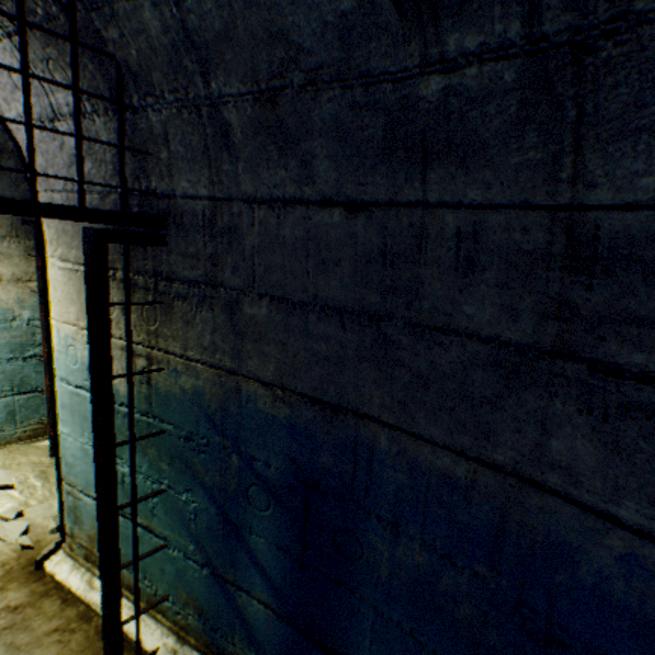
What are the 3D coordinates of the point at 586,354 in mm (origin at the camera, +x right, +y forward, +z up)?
(589, 1032, -62)

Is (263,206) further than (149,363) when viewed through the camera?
No

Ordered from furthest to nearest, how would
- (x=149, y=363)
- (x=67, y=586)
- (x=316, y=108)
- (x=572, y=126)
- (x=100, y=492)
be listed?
(x=67, y=586)
(x=149, y=363)
(x=100, y=492)
(x=316, y=108)
(x=572, y=126)

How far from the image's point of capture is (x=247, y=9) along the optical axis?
4.95ft

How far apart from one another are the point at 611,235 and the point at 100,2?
182 cm

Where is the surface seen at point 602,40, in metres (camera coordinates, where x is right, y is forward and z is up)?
(0.53, 0.92, 0.55)

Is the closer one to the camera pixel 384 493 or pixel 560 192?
pixel 560 192

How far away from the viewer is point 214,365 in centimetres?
209

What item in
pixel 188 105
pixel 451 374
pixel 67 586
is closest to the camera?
pixel 451 374

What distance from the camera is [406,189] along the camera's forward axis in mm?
1389

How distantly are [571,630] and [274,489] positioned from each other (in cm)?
118

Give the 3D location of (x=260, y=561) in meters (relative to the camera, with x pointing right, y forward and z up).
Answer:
(-0.27, 2.02, -1.00)

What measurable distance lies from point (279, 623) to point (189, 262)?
1557 millimetres

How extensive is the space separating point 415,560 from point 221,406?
40.8 inches

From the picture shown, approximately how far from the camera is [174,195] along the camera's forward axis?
83.3 inches

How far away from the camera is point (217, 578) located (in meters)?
2.23

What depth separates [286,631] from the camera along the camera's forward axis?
76.6 inches

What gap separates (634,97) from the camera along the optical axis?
903 millimetres

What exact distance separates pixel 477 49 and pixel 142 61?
1302 millimetres

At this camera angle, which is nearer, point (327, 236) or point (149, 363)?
point (327, 236)

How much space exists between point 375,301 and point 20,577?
302 cm

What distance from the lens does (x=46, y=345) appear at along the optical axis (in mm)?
4421

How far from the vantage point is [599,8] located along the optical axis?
0.91 metres
